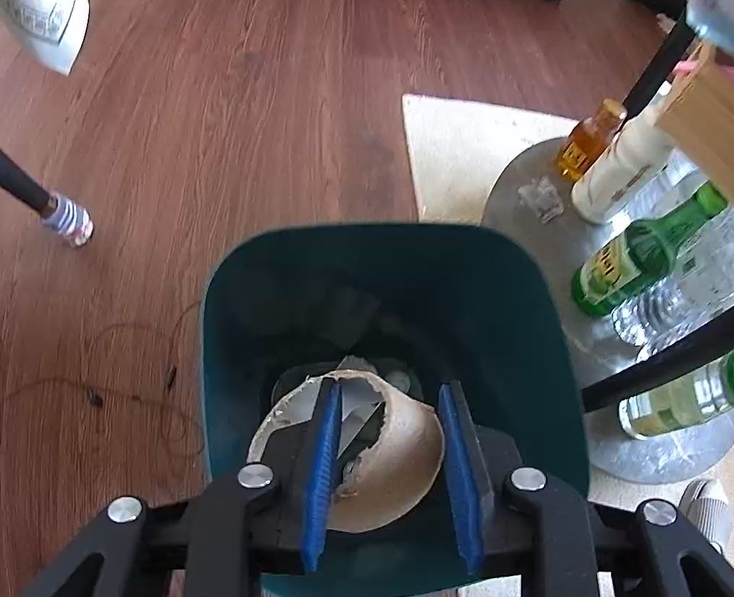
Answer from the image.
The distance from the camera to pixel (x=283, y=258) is 30 centimeters.
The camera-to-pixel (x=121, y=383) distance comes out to 49 centimeters.
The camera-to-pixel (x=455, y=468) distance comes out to 9 centimeters.
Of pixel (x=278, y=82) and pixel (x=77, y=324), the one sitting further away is pixel (x=278, y=82).
